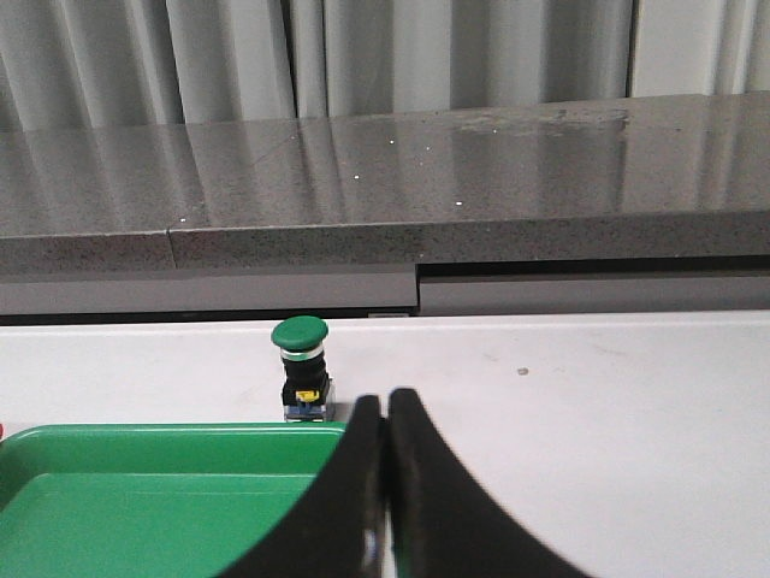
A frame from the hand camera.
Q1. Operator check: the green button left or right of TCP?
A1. left

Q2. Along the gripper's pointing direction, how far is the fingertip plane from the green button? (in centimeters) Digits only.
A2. 25.7

